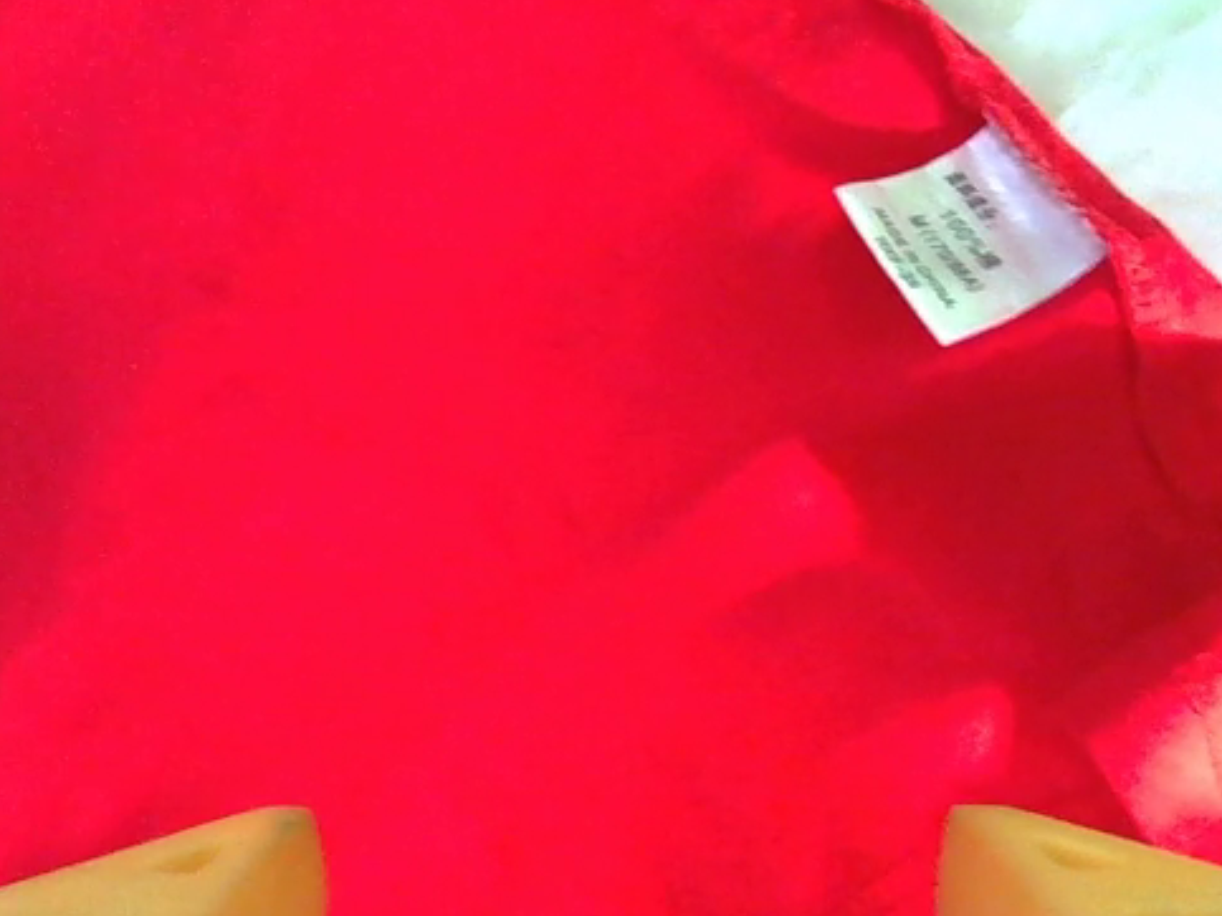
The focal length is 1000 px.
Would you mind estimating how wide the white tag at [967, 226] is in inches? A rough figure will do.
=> 1 inch
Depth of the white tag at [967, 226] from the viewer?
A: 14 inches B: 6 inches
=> B
